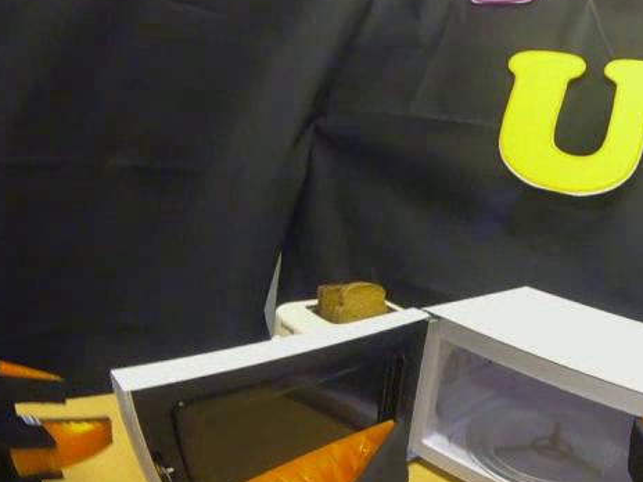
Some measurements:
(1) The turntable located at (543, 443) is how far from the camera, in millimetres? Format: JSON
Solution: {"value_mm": 432}
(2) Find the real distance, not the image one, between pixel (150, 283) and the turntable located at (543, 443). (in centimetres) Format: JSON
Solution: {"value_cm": 105}
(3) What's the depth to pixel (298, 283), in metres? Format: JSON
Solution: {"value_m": 1.19}
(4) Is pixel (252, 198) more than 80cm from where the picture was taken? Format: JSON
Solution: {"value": true}
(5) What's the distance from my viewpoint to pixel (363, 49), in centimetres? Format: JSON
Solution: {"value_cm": 112}
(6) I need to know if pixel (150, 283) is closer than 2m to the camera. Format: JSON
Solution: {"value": true}
